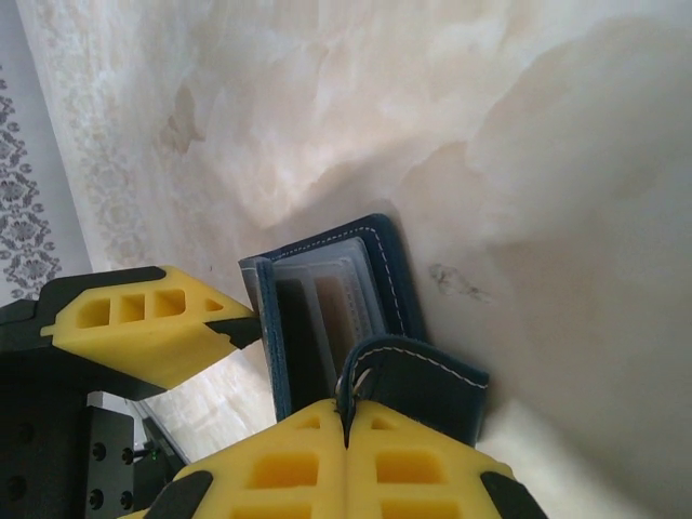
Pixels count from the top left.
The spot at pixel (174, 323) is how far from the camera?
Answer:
The depth of the spot at pixel (174, 323) is 13.6 cm.
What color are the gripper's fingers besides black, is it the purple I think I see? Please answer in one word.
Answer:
Yellow
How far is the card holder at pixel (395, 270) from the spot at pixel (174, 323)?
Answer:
From the card holder at pixel (395, 270) to the spot at pixel (174, 323) it is 7.7 cm.
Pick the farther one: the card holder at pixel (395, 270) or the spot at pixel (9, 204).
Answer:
Depth comparison of the card holder at pixel (395, 270) and the spot at pixel (9, 204): the farther is the spot at pixel (9, 204).
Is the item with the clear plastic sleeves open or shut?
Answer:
It is open, with its clear plastic sleeves showing.
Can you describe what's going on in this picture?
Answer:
Yellow and black gripper fingers are at a small dark blue stitched holder with clear plastic sleeves inside. It rests on a cream and beige marbled surface. A pale area with a dark ornate pattern is visible at the left edge.
